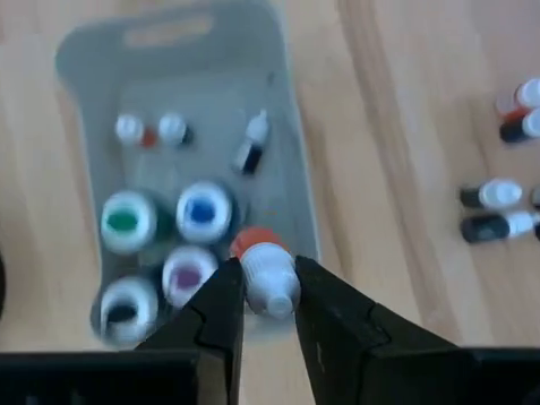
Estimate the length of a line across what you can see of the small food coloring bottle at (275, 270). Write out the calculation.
Physical size ≈ 1.3 cm
Edge pixels: (246, 280), (293, 264)
Size in pixels = √((293 − 246)² + (280 − 264)²) = 50 px
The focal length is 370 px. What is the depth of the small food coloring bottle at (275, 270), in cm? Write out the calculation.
Depth = focal length × physical size ÷ size in pixels = 370 × 1.3 ÷ 50 = 9.6 cm
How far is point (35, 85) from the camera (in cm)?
29.9
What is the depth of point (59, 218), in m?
0.295
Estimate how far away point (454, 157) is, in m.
0.264
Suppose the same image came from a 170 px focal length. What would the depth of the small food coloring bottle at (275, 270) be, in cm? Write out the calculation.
Depth = focal length × physical size ÷ size in pixels = 170 × 1.3 ÷ 50 = 4.4 cm
